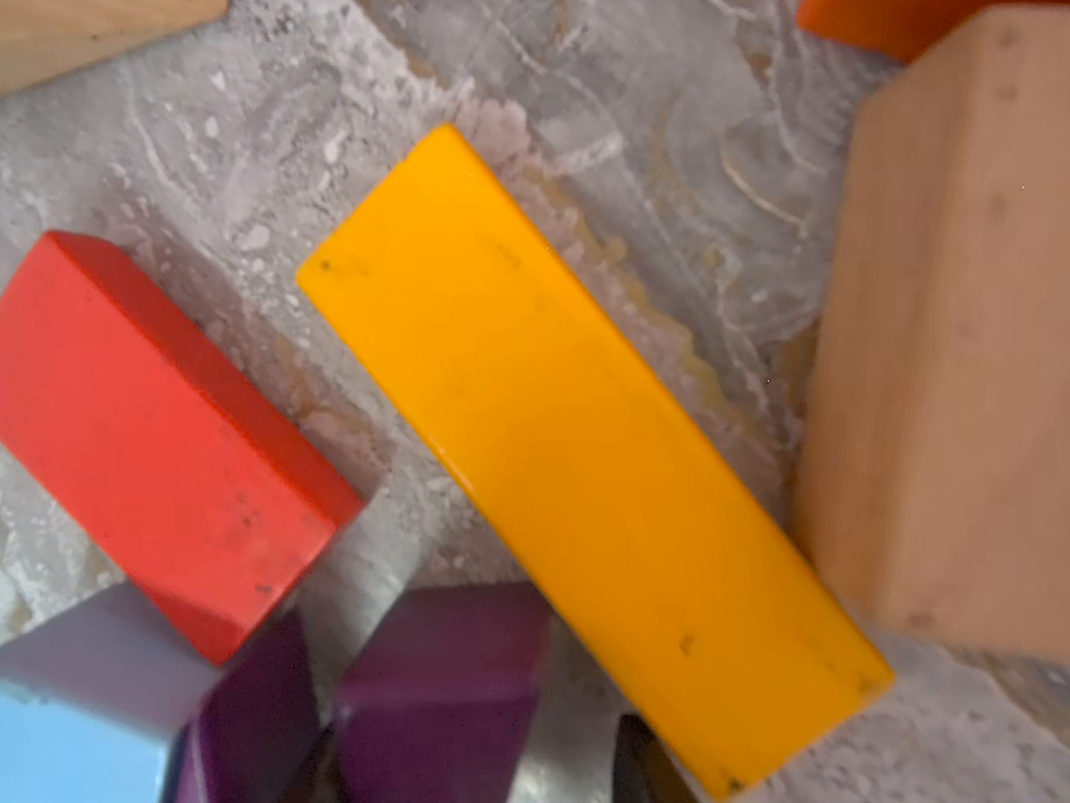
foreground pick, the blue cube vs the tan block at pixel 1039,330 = tan block
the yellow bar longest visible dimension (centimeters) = 8.9
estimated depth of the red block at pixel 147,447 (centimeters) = 9.4
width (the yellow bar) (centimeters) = 2.9
